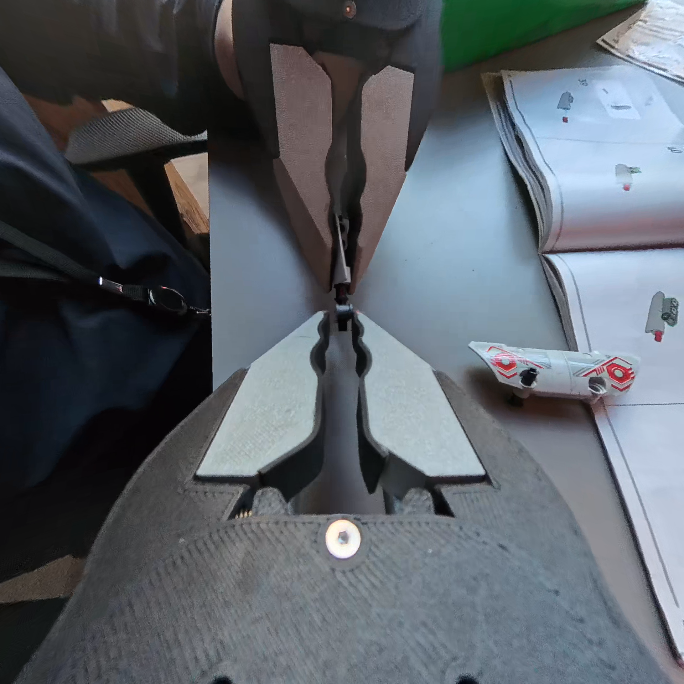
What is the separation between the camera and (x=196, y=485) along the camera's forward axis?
0.203ft

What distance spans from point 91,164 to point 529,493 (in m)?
0.536

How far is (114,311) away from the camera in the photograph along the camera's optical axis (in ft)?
0.712

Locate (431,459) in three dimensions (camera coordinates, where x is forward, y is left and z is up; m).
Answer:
(0.068, -0.021, -0.028)

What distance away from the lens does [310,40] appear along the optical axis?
120 mm

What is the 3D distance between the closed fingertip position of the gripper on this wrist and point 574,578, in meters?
0.124

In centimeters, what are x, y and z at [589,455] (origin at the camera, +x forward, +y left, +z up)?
(14.3, -12.3, -5.6)

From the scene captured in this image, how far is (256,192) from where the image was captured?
21.9 cm

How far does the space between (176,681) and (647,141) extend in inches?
13.76

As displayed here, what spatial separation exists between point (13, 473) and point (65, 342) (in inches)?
3.15

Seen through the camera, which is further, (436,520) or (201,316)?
(201,316)

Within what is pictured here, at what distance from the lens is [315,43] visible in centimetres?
12.2

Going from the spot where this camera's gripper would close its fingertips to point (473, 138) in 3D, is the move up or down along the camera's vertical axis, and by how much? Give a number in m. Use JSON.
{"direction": "up", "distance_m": 0.148}

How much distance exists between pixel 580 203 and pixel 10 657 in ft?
1.485

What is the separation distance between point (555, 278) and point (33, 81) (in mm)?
431

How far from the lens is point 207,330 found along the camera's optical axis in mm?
278

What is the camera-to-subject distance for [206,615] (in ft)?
0.136

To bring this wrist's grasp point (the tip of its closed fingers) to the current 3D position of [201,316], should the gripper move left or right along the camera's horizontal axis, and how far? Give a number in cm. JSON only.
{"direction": "left", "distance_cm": 13.4}

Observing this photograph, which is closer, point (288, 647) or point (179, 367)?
point (288, 647)

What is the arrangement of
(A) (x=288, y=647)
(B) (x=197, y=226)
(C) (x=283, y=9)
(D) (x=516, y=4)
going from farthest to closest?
(B) (x=197, y=226) > (D) (x=516, y=4) > (C) (x=283, y=9) > (A) (x=288, y=647)

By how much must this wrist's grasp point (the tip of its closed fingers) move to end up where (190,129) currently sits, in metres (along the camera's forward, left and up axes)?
(0.101, 0.134, 0.174)

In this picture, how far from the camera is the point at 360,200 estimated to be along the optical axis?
0.137m

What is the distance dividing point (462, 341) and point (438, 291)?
3.6cm

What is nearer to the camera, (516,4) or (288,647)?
(288,647)

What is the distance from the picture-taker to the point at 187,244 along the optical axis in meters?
0.449

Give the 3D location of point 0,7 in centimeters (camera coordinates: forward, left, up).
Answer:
(20.0, 23.8, 23.3)

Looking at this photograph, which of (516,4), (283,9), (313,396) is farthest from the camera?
(516,4)
